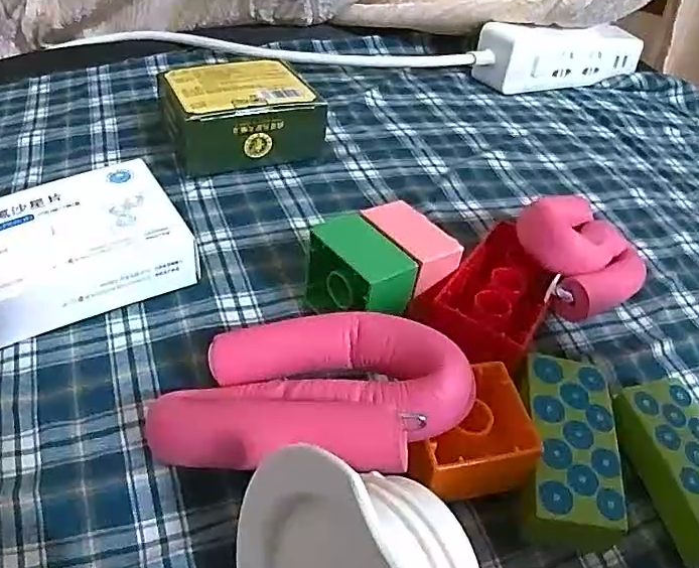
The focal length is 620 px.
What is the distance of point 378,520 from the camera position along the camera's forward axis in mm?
94

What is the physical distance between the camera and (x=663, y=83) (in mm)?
472

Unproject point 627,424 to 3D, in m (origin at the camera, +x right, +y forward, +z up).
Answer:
(0.089, 0.179, -0.041)

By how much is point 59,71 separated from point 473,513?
367 millimetres

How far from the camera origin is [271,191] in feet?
0.88

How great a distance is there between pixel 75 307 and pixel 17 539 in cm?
8.2

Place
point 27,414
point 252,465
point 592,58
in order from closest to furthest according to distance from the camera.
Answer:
point 252,465, point 27,414, point 592,58

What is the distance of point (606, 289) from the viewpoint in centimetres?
20.5

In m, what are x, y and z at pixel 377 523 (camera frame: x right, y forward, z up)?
(0.005, 0.093, -0.038)

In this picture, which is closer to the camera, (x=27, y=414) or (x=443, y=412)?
(x=443, y=412)

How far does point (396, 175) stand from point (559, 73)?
0.22 m

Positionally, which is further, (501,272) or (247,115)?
(247,115)

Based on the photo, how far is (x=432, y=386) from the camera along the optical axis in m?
0.14

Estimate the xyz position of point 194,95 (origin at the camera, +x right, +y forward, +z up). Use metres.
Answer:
(-0.067, 0.266, 0.088)

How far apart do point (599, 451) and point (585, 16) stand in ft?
1.14

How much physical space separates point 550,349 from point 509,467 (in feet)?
0.24

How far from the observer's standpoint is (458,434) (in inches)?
6.02

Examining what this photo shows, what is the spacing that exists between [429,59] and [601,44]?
0.17m

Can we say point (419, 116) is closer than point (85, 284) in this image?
No

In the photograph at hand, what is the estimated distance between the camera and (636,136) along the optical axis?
1.282ft

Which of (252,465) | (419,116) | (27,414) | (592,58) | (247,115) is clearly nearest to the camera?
(252,465)

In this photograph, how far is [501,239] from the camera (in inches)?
8.66

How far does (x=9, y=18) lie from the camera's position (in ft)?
1.15
